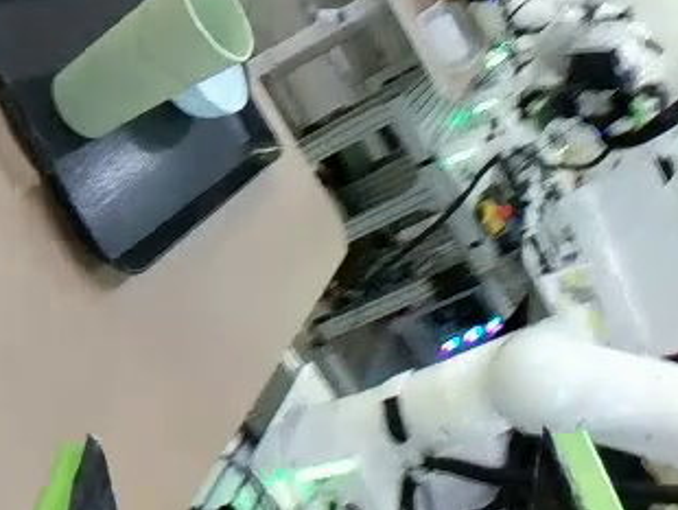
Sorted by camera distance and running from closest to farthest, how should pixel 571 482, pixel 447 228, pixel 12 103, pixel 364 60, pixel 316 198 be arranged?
pixel 571 482 < pixel 12 103 < pixel 316 198 < pixel 447 228 < pixel 364 60

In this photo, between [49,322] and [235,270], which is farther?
[235,270]

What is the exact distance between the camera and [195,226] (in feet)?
2.33

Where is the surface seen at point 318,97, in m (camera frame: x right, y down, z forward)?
(-0.102, -0.741, 3.694)

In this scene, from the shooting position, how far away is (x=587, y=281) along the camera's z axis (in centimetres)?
235.5

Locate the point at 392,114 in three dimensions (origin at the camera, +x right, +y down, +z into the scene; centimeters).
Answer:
(16.7, -43.9, 246.1)

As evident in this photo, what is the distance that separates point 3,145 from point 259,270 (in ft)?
1.08

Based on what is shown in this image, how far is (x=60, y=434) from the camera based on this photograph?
0.51 meters

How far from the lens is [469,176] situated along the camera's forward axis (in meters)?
2.36

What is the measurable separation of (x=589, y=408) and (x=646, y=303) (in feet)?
5.29

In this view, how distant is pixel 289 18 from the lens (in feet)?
12.69

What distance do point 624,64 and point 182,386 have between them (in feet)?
1.78

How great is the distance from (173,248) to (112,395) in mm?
183

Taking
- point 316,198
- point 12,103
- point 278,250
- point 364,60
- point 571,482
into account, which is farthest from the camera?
point 364,60

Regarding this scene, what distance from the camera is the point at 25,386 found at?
504 millimetres

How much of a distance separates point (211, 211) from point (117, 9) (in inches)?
9.49

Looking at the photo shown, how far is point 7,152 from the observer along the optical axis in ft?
1.86

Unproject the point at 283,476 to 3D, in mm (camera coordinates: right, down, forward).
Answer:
(-69, 268, 938)

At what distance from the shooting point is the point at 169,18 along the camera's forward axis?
56.3 centimetres

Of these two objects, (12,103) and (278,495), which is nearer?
(12,103)

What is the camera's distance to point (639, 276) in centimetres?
225.9

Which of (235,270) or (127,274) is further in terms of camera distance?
(235,270)

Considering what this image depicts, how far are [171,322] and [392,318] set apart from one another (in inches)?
101.06
